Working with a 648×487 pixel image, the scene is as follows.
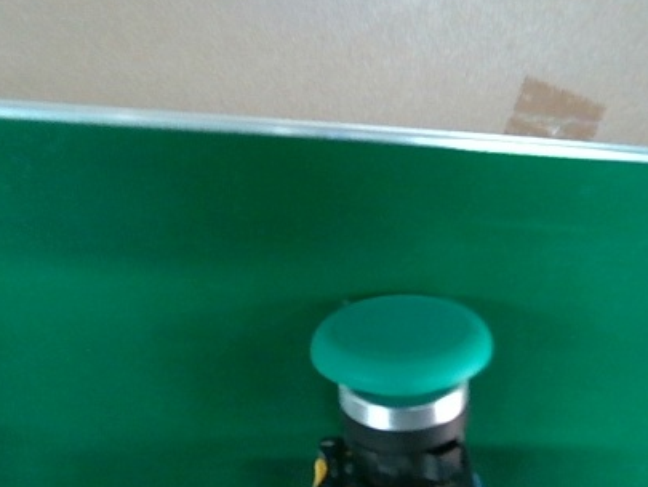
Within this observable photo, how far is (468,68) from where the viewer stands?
199 mm

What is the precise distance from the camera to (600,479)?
0.508 feet

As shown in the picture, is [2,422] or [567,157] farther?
[2,422]

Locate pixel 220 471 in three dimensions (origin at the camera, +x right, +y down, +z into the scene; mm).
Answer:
(-27, 59, 160)

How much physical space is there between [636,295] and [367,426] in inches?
2.84

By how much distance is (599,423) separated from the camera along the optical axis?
0.151 meters

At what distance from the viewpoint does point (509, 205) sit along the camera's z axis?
0.457 ft

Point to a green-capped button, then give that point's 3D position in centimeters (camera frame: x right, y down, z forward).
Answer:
[399,465], at (1.7, 5.0, 13.6)

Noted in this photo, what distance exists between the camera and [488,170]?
0.137 m

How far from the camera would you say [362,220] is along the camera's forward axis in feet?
0.466

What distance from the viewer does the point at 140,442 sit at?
0.522 feet

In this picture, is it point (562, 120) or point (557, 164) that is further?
point (562, 120)

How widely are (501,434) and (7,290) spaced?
0.409 ft

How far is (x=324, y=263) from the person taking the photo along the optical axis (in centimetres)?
14.5

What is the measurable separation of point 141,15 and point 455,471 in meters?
0.162

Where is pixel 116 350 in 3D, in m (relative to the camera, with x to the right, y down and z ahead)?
(-0.050, 0.026, 0.153)

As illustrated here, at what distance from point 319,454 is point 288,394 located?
0.017 m
